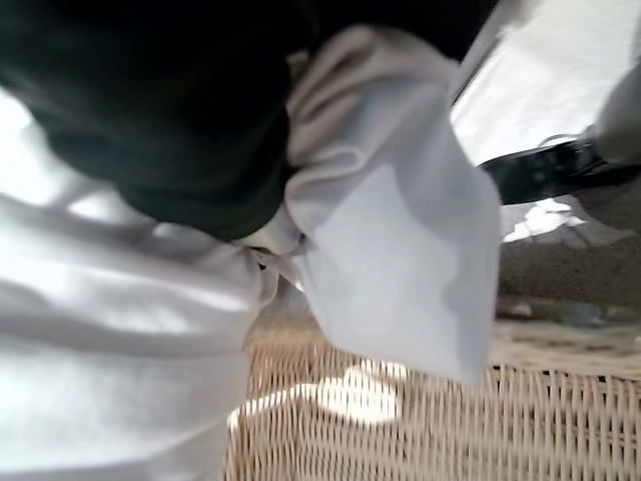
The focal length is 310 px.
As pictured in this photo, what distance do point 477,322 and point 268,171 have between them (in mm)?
84

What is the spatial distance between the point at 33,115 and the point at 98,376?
0.061m

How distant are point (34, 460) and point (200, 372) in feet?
0.144

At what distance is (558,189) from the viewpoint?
43.1 cm

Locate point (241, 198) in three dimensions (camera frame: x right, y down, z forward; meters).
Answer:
(-0.016, -0.014, 0.078)

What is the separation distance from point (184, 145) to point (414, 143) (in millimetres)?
58

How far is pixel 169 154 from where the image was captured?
6.4 cm

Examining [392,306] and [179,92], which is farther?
[392,306]

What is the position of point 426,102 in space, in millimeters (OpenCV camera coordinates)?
(31, -39, 82)

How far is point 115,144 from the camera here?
0.210ft

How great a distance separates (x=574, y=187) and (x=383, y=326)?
1.539ft

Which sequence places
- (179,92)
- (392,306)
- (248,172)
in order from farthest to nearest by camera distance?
(392,306) → (248,172) → (179,92)

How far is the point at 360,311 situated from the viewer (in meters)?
0.107

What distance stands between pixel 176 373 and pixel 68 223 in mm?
47

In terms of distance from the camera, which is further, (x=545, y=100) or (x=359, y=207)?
(x=545, y=100)

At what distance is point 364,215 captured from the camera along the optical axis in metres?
0.091

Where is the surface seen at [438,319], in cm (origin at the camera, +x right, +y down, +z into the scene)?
(4.3, 2.1, 10.4)

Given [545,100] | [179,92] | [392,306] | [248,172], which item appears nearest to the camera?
[179,92]

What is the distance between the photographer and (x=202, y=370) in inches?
3.63

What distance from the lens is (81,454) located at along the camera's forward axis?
82 mm

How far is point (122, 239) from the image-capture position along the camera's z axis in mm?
80

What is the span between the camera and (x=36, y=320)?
7.9 cm

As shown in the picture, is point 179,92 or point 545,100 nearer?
point 179,92
